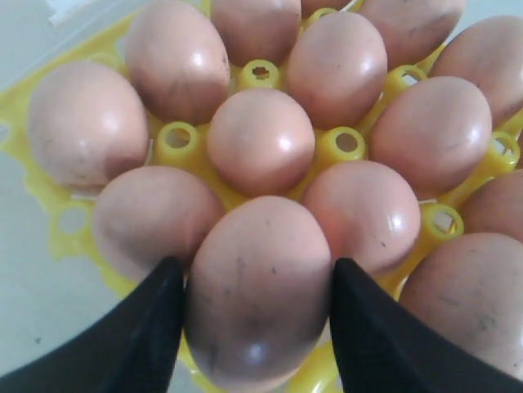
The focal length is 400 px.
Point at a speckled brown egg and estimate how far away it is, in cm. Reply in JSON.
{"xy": [258, 295], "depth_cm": 9.8}
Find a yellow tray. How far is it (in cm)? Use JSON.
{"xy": [57, 221], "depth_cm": 14.8}
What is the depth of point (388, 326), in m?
0.082
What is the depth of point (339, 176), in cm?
13.5
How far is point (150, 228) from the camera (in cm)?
12.2
